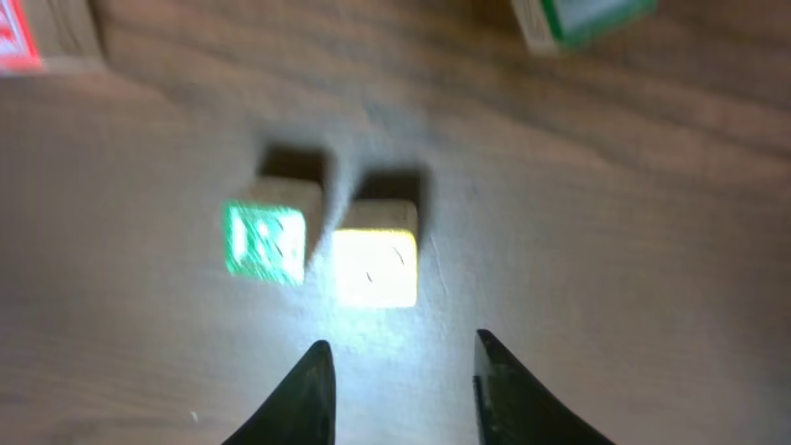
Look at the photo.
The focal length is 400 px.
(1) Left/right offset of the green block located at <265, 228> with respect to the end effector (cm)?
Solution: Roughly 4.6 cm left.
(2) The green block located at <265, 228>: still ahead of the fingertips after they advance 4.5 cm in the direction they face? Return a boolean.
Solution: true
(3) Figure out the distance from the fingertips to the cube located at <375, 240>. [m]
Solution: Close to 0.056 m.
